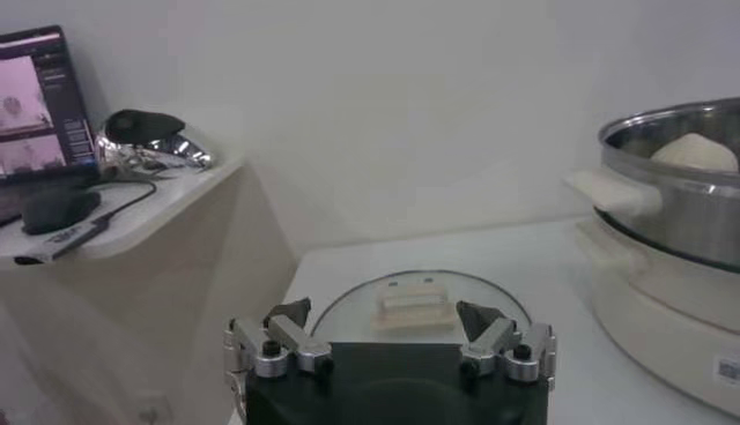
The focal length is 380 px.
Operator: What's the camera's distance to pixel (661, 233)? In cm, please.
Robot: 31.1 cm
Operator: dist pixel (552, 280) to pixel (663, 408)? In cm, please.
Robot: 21.0 cm
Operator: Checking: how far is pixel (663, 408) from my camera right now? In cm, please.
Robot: 34.2 cm
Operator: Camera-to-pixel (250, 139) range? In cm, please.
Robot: 68.0 cm
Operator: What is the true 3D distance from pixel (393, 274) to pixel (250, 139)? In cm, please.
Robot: 34.9 cm
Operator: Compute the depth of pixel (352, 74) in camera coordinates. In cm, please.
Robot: 62.4 cm
